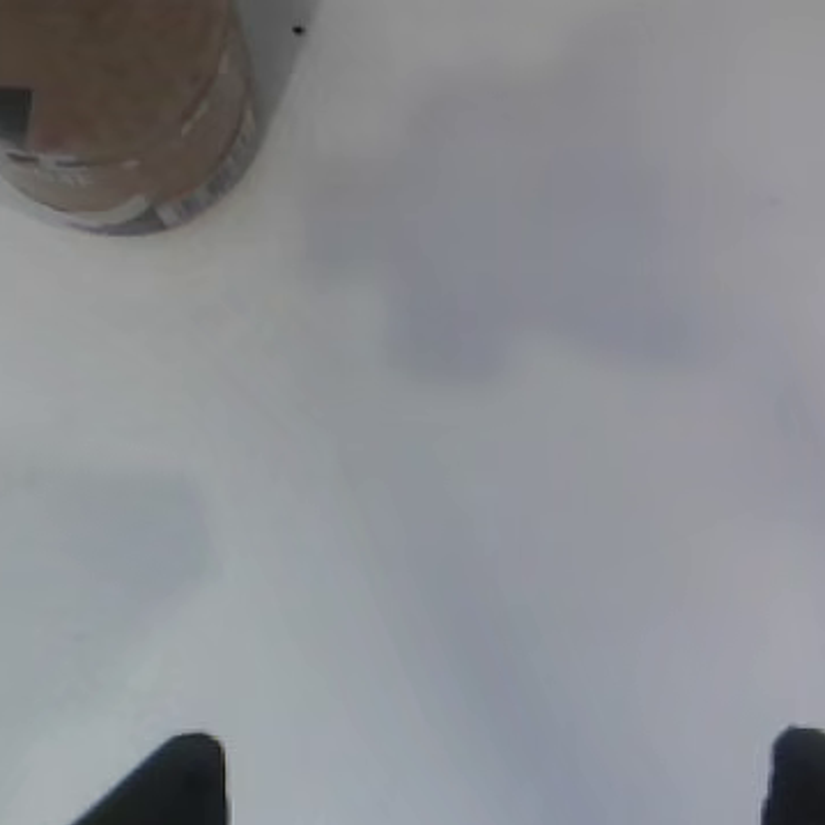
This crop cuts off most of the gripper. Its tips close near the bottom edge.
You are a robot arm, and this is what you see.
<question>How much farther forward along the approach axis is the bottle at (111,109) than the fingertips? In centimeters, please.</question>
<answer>~9.4 centimeters.</answer>
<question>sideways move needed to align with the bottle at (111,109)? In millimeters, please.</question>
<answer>Left by 62 millimeters.</answer>
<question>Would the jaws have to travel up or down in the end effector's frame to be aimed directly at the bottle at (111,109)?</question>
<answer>Up.</answer>
